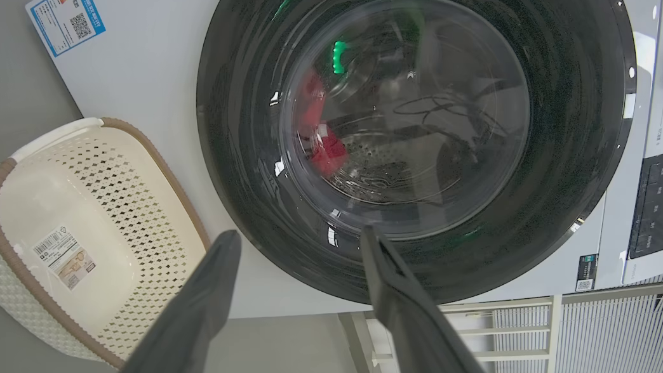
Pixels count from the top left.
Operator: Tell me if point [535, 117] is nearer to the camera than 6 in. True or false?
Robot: false
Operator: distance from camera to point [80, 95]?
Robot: Point [80, 95] sits about 40.4 cm away.
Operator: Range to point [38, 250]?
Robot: Maybe 35.6 cm.
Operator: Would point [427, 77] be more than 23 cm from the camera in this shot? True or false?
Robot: true
